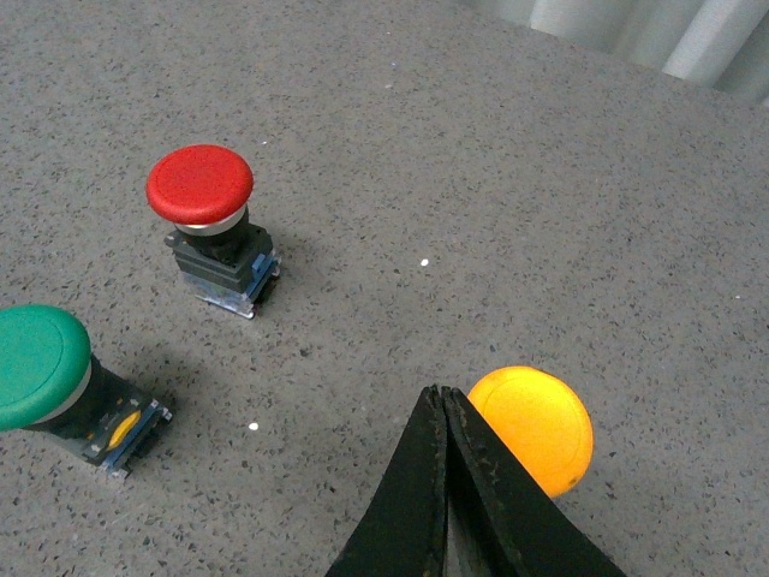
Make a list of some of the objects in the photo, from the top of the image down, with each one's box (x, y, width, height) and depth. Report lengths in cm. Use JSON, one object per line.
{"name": "red push button", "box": [147, 144, 107, 81], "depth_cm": 17.7}
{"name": "green push button", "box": [0, 305, 91, 125], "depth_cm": 14.3}
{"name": "yellow round button", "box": [469, 367, 125, 131], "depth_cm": 14.2}
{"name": "yellow round button", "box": [107, 411, 34, 40], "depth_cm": 17.0}

